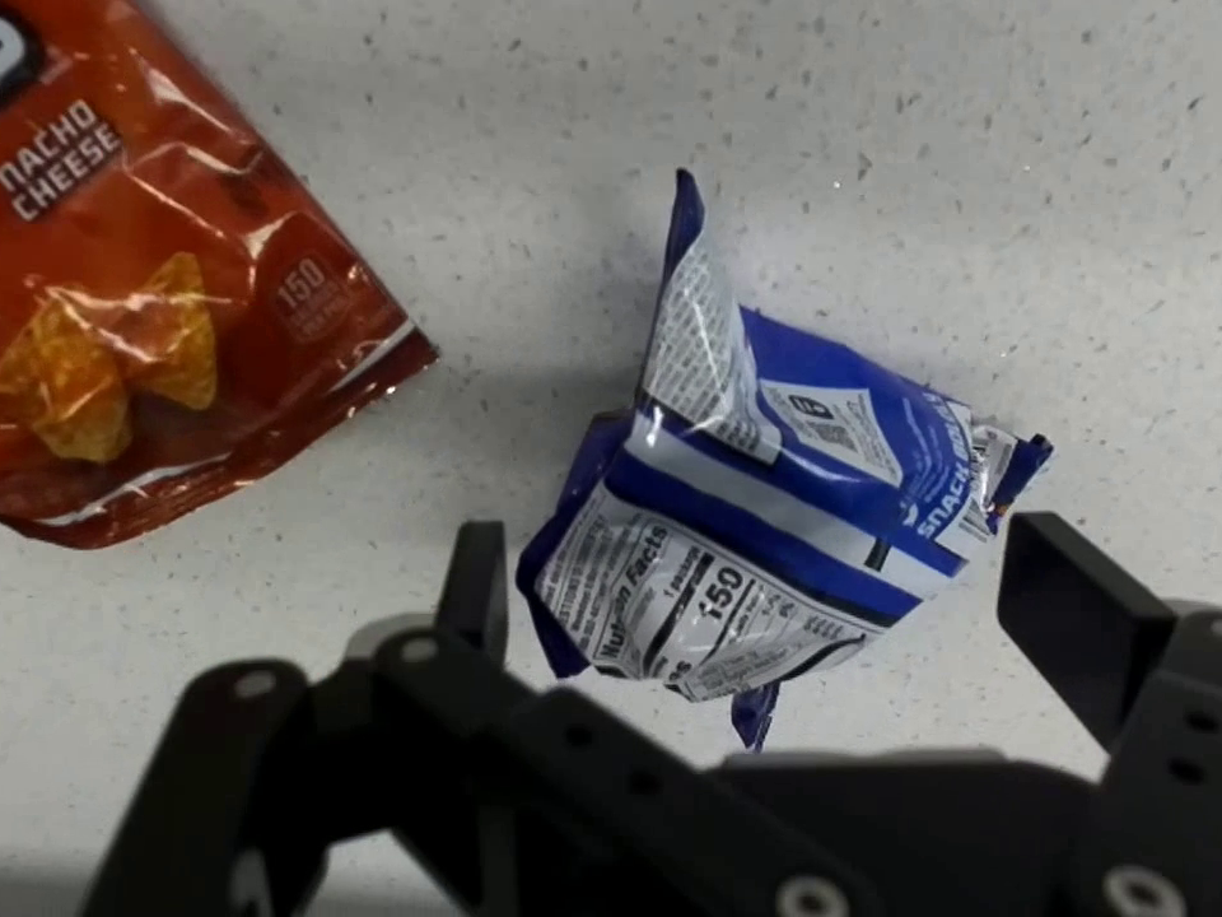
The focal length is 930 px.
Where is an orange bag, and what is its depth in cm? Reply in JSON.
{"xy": [65, 278], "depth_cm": 19.7}
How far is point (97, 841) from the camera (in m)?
0.417
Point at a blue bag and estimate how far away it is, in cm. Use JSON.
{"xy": [794, 488], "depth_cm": 19.3}
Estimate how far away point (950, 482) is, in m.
0.218
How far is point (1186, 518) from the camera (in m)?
0.276
